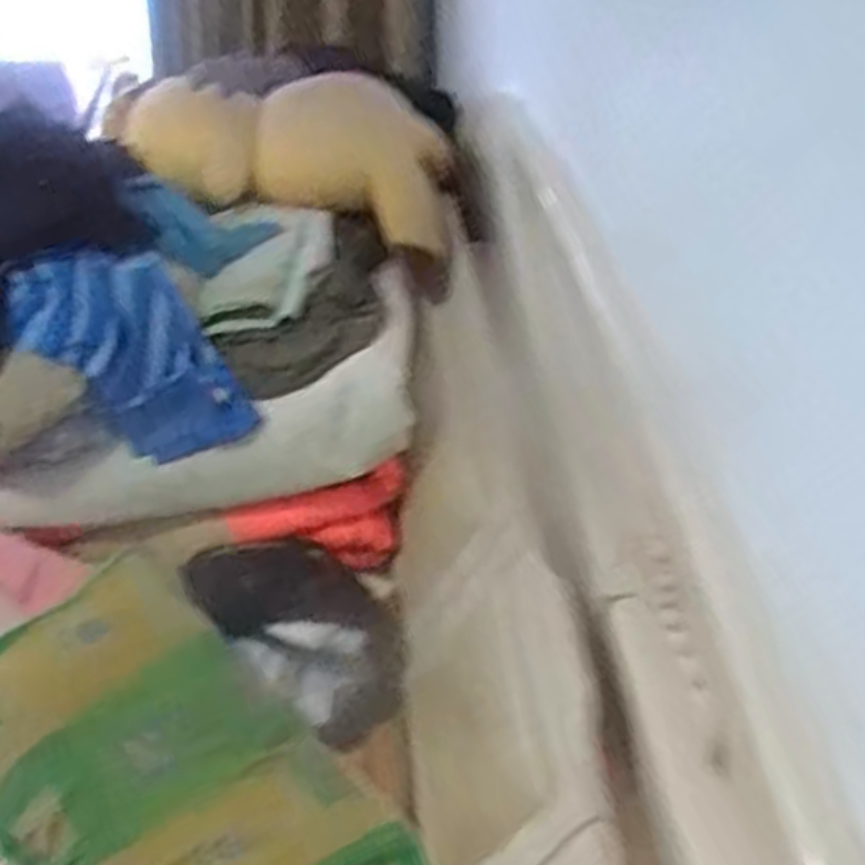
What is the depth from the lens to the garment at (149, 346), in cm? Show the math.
Opposite edges: (54, 256), (183, 458)
Physical span across the view ≈ 33.0 cm
Span in the image = √((183 − 54)² + (458 − 256)²) = 240 px
Focal length ≈ 1050 px
Depth = focal length × physical span ÷ span in the image = 1050 × 33.0 ÷ 240 = 144.4 cm
